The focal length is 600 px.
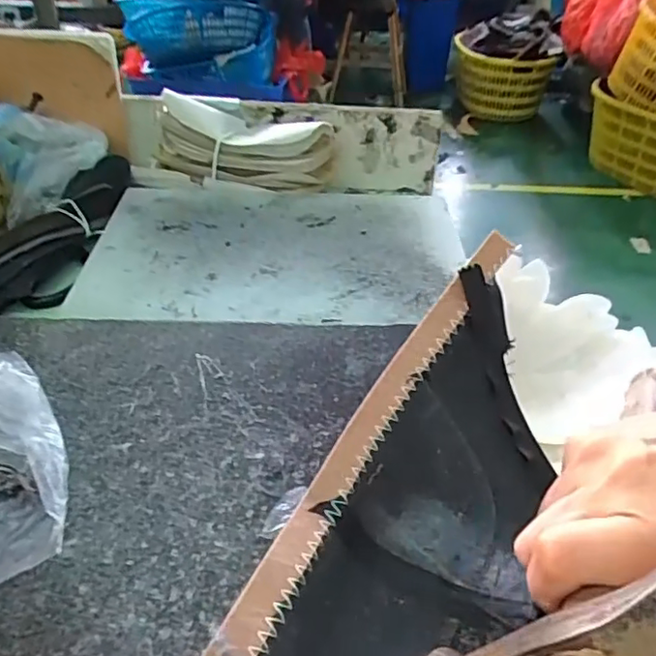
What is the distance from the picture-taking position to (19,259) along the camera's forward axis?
0.45 meters

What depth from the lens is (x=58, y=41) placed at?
0.53 meters

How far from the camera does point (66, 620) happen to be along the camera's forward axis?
249 millimetres

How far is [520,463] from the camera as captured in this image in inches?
11.67

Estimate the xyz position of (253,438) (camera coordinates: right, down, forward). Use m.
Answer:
(-0.040, 0.060, 0.326)

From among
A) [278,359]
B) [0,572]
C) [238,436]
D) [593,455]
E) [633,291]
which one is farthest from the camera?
[633,291]

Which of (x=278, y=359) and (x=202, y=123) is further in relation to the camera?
(x=202, y=123)

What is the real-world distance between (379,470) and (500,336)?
0.10 meters

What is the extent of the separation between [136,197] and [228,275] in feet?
0.51

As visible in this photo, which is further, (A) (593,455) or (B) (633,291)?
(B) (633,291)

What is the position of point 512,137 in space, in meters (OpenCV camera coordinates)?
(0.830, -0.856, 2.709)

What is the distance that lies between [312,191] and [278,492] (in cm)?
33.6

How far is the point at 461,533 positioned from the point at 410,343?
9.2 centimetres

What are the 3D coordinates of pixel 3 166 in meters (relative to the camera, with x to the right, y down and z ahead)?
(-0.285, -0.142, 0.529)

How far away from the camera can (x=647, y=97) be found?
2169 millimetres

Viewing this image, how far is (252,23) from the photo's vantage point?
182.7 centimetres

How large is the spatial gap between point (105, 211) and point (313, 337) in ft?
0.81

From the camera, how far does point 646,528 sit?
0.20 metres

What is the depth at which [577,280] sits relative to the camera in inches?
73.49

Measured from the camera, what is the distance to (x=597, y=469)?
22.3 cm

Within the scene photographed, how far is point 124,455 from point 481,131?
2727mm

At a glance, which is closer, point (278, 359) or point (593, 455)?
point (593, 455)

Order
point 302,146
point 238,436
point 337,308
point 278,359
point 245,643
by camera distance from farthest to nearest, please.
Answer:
1. point 302,146
2. point 337,308
3. point 278,359
4. point 238,436
5. point 245,643
